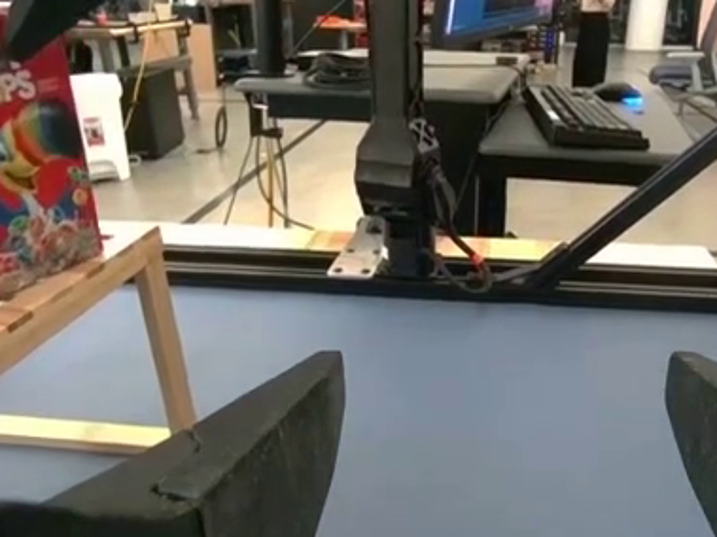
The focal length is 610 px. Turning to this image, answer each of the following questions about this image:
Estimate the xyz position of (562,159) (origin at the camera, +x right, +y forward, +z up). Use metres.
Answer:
(0.322, 0.931, 0.172)

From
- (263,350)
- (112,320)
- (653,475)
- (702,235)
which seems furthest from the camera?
(702,235)

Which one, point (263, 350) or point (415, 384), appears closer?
point (415, 384)

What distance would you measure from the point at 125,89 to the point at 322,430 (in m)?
4.555

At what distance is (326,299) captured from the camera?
647mm

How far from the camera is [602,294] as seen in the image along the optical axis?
59.4 centimetres

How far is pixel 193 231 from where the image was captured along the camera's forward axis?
31.99 inches

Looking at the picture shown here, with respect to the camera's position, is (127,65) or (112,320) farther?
(127,65)

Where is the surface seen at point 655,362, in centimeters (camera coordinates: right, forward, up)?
(26.0, 50.5, -8.2)

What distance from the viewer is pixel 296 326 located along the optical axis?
60.3 centimetres

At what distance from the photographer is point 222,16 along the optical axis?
5.666m

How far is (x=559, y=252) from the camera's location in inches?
23.29

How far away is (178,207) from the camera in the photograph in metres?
3.475

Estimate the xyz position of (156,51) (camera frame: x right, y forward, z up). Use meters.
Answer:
(-1.478, 4.821, 1.611)

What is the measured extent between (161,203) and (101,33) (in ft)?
5.007

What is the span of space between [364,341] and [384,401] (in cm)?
9.2

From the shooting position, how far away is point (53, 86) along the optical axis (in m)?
0.311

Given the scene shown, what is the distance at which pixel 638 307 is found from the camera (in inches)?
23.13

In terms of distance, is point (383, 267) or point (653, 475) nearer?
point (653, 475)

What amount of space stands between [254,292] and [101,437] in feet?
0.805

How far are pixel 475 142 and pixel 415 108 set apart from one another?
17.68 inches

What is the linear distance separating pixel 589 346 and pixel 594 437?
12.6 centimetres

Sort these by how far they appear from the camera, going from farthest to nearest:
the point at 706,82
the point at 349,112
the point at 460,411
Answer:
the point at 706,82 > the point at 349,112 > the point at 460,411
